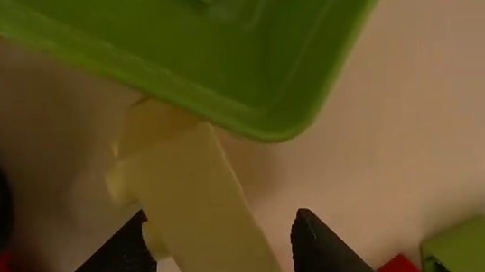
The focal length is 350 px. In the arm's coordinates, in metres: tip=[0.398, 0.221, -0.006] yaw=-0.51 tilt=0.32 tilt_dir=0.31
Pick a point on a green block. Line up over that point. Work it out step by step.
Green block: at (472, 256)
Where the gripper would land: (224, 228)
Gap right in the image ≈ 0.090 m
Gap up in the image ≈ -0.026 m
Image right, in the arm's axes = (cos(yaw), sin(yaw)) = (cos(-0.51), sin(-0.51)) = (0.873, -0.488)
Image up, in the arm's axes = (-sin(yaw), cos(yaw)) = (0.488, 0.873)
Move = gap right × image right + gap up × image up = 0.090 × (0.873, -0.488) + (-0.026) × (0.488, 0.873) = (0.066, -0.067) m
New position = tip + move = (0.398, 0.221) + (0.066, -0.067) = (0.464, 0.154) m
Length of the move = √(0.066² + (-0.067)²) = 0.094 m
Lined up to begin with (within 0.02 m)? 0.094 ≥ 0.02, so no
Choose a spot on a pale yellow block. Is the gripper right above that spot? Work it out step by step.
Pale yellow block: at (195, 206)
Where the gripper would land: (224, 228)
Gap right in the image ≈ -0.010 m
Gap up in the image ≈ 0.020 m
Image right, in the arm's axes = (cos(yaw), sin(yaw)) = (cos(-0.51), sin(-0.51)) = (0.873, -0.488)
Image up, in the arm's axes = (-sin(yaw), cos(yaw)) = (0.488, 0.873)
Move = gap right × image right + gap up × image up = -0.010 × (0.873, -0.488) + 0.020 × (0.488, 0.873) = (0.001, 0.022) m
New position = tip + move = (0.398, 0.221) + (0.001, 0.022) = (0.399, 0.243) m
Length of the move = √(0.001² + 0.022²) = 0.022 m
Lined up (within 0.02 m)? 0.022 ≥ 0.02, so no
